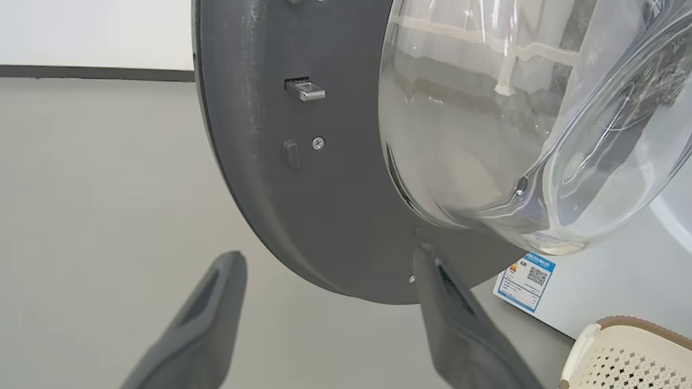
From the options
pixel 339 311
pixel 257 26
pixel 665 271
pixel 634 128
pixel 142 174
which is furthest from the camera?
pixel 142 174

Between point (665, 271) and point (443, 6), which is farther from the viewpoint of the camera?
point (665, 271)

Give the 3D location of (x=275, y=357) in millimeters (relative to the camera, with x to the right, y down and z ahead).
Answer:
(-101, 230, 597)

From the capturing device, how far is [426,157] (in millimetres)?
250

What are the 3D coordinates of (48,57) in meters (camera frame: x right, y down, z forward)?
(-0.922, -0.424, 1.261)

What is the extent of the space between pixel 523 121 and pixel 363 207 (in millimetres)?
105

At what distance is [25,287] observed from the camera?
26.07 inches

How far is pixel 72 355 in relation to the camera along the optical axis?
0.576m

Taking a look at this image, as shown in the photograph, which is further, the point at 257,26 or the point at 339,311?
the point at 339,311

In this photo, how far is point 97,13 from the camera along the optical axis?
1.224m

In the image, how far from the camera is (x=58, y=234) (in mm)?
766

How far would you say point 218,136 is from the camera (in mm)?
207

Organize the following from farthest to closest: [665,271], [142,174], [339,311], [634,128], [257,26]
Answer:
[142,174], [339,311], [665,271], [634,128], [257,26]

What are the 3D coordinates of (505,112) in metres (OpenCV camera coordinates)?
(0.079, -0.041, 0.212)

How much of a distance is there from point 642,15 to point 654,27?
0.011m

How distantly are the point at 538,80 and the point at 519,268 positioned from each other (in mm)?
497

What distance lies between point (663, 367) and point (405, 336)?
326mm

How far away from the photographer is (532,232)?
0.245 metres

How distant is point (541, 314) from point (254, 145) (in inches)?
23.76

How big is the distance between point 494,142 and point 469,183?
0.030 m

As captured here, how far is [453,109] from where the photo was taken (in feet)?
0.732

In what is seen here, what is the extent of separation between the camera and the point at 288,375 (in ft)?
1.893
